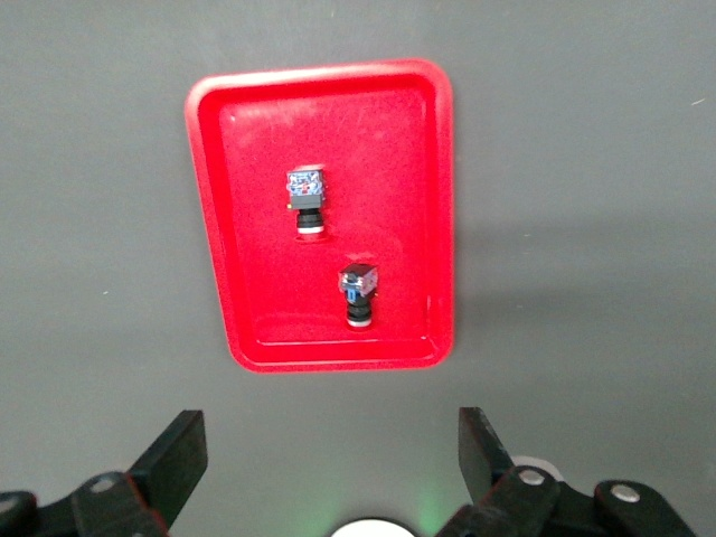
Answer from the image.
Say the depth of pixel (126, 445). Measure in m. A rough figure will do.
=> The depth is 0.61 m.
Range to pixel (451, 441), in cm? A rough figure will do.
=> Pixel (451, 441) sits about 58 cm away.
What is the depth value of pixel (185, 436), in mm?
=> That's 134 mm.
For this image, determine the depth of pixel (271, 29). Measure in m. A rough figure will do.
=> The camera is 0.43 m from pixel (271, 29).
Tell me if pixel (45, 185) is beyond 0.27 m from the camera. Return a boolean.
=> True
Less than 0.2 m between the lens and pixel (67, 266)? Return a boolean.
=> False
